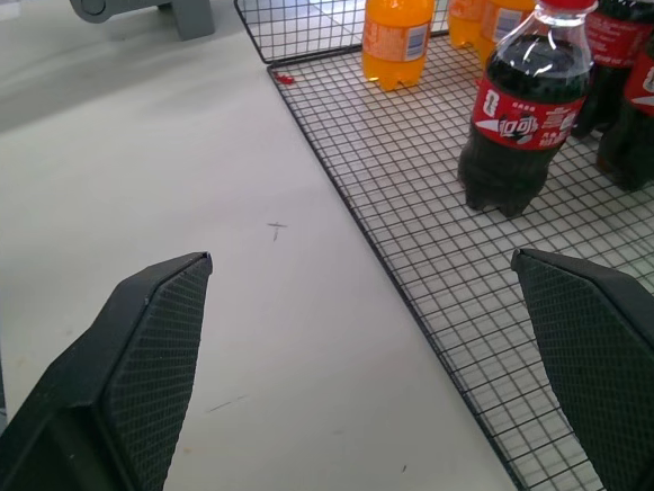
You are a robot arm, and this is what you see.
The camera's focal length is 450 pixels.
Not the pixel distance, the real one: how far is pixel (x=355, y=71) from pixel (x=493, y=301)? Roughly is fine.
about 11 in
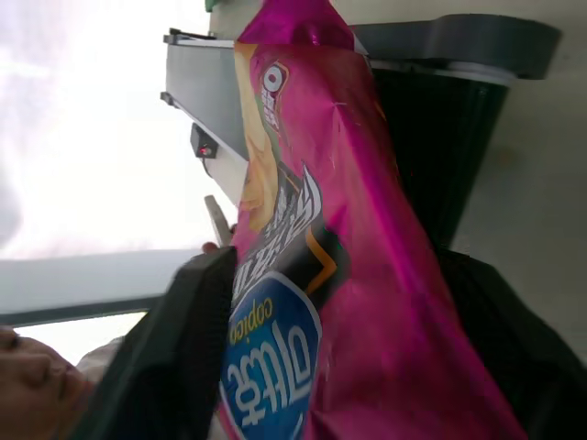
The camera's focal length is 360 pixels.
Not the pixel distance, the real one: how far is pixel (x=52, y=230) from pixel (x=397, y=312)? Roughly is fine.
about 43 in
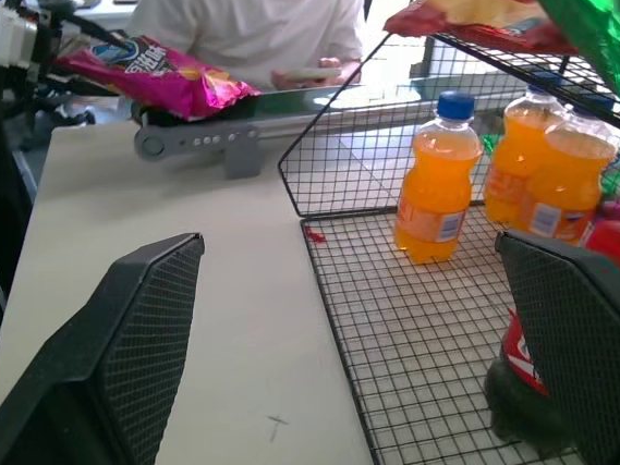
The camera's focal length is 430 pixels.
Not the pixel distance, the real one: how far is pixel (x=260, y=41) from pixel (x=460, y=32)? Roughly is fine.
about 27 in
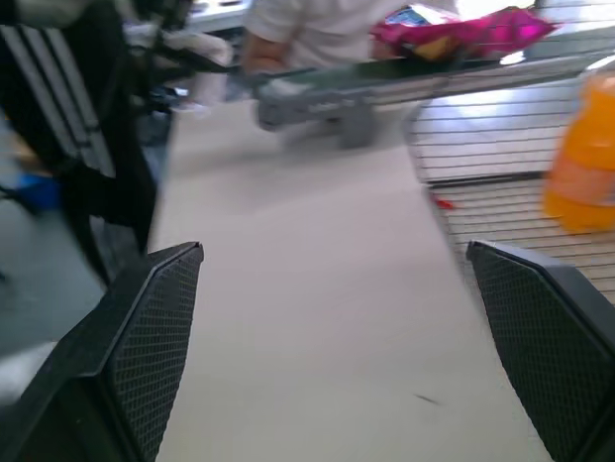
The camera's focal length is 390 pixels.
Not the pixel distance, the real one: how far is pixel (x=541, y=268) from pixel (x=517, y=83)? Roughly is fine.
about 19 in
